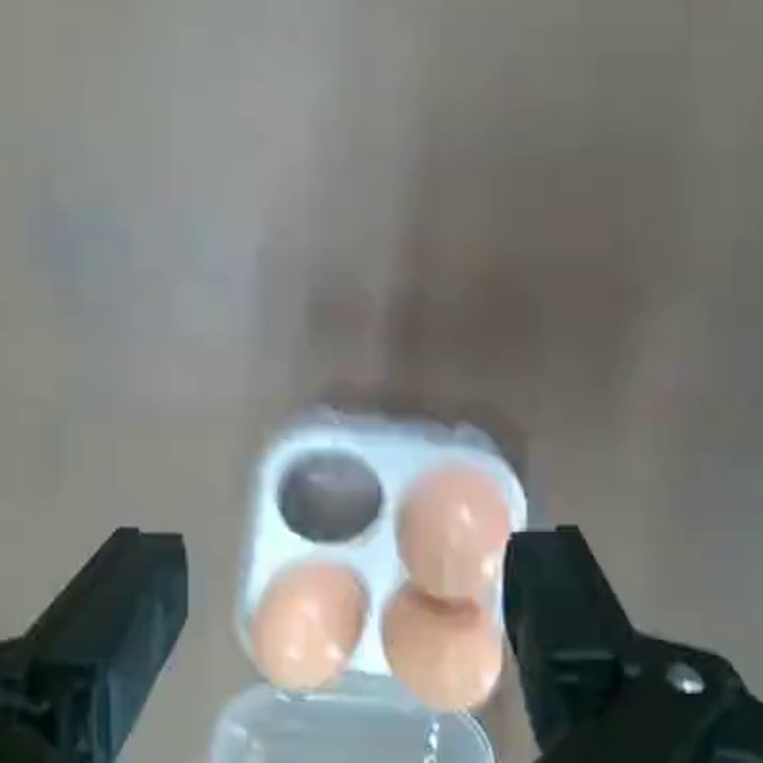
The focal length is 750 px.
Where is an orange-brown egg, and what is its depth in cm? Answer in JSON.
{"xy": [455, 511], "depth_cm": 25.8}
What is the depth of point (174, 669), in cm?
31.3
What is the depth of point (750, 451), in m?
0.309
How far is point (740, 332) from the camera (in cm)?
30.0
